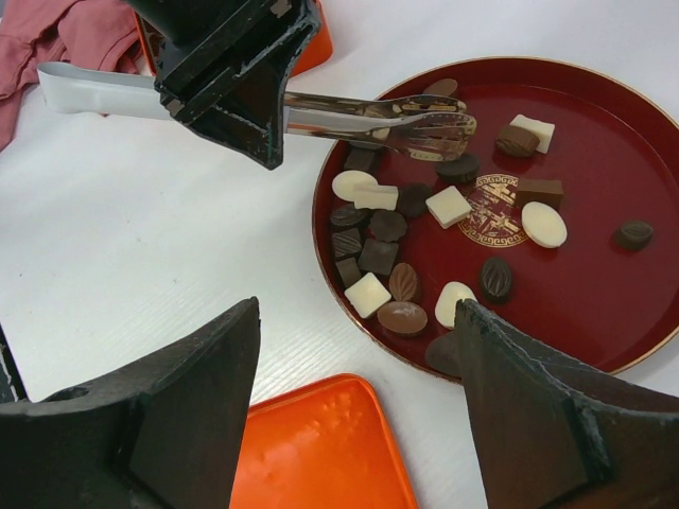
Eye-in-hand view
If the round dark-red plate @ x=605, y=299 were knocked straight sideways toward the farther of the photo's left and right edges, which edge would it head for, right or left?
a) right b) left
b) left
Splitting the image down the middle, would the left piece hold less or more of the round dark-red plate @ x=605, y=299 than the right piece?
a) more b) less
b) less
